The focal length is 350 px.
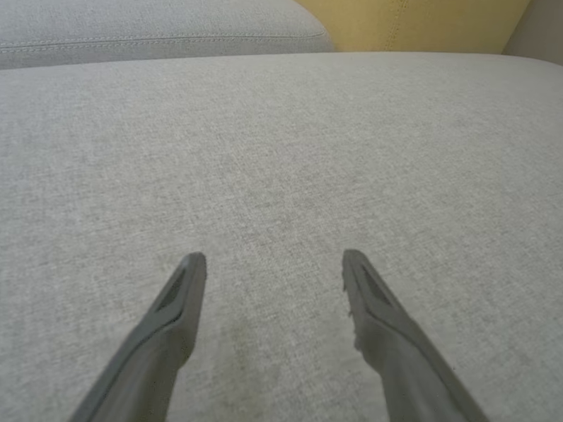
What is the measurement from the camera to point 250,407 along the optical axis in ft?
0.309

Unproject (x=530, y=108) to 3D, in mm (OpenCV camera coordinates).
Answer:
(212, -87, 299)

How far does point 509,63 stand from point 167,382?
52.0 cm

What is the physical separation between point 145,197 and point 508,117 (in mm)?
271

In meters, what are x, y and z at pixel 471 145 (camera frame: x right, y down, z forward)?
(0.120, -0.041, 0.223)

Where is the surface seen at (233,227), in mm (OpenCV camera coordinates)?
(-20, 7, 140)

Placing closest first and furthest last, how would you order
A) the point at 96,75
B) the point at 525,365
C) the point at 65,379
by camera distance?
the point at 65,379 < the point at 525,365 < the point at 96,75

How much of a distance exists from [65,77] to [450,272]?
264 millimetres

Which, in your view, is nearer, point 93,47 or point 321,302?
point 321,302

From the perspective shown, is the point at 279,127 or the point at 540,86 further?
the point at 540,86

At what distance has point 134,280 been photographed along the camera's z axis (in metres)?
0.116

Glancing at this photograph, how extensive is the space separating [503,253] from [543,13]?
2.188 feet

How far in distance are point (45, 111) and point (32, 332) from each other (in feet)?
0.461

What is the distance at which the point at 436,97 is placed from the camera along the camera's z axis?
0.276 m

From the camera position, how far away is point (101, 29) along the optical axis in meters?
0.408

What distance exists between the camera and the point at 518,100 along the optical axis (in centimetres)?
30.9

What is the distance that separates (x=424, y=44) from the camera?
21.91 inches

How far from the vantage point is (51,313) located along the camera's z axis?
10.3cm

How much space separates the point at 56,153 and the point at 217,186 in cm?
7.9

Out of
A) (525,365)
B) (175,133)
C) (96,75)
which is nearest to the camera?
(525,365)

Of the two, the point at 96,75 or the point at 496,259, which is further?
the point at 96,75

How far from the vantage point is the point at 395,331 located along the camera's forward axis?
7.5 centimetres

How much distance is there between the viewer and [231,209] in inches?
5.83
